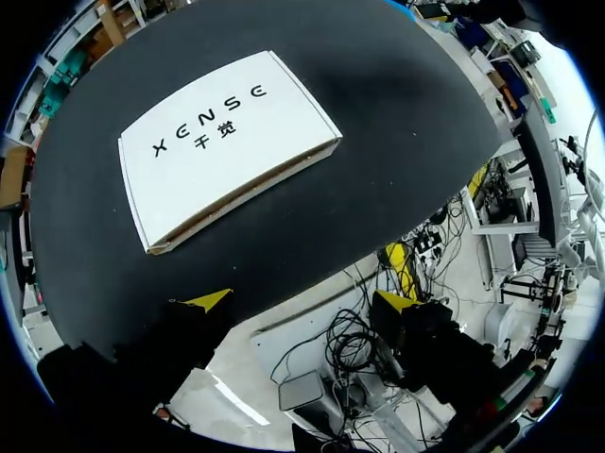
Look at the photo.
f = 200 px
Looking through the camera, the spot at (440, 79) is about 24.2 centimetres away.
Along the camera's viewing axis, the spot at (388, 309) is 7.8 centimetres out.
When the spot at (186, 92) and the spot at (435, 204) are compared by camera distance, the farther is the spot at (435, 204).
